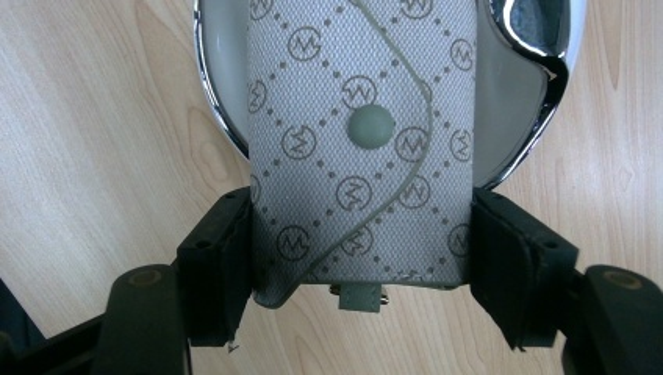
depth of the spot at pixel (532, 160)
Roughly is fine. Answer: 243 mm.
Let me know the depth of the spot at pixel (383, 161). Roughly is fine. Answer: 81 mm.
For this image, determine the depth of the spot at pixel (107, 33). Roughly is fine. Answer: 170 mm.
